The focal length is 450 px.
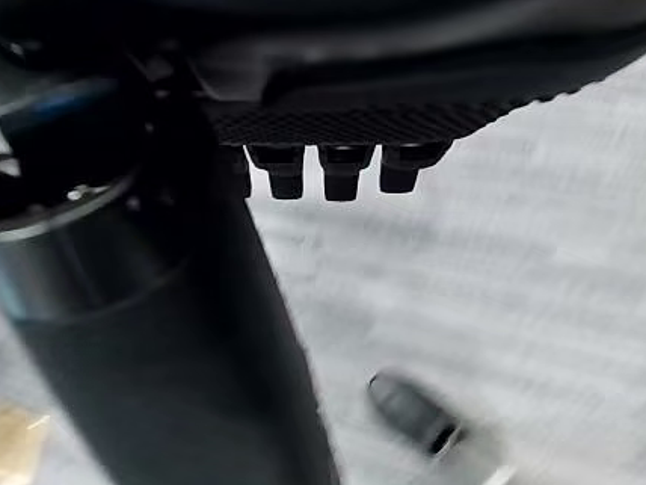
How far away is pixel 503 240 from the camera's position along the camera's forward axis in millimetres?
620

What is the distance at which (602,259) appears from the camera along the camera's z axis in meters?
0.589

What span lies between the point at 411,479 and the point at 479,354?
18.5 cm

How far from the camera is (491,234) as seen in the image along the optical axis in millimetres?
625

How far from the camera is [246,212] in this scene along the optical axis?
65 mm

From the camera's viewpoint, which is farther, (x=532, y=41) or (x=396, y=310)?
(x=396, y=310)

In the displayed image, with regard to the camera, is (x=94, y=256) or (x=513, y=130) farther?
(x=513, y=130)

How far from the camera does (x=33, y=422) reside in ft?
2.356

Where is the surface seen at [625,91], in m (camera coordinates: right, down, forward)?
(0.406, -0.200, 0.642)

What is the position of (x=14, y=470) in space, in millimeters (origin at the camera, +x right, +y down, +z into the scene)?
(-507, 374, 705)

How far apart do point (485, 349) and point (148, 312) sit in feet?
1.963

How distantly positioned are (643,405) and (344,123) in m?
0.635

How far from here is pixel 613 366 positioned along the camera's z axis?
55.3 centimetres

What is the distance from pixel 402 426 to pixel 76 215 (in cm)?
59.7

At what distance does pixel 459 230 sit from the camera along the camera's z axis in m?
0.636

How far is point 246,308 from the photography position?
0.195 ft

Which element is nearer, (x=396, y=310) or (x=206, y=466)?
(x=206, y=466)

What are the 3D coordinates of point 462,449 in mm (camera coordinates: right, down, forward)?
(177, 263, 559)

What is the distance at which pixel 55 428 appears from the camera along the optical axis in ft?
2.316

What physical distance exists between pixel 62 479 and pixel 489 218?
0.759 metres

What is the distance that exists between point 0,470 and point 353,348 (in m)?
0.629
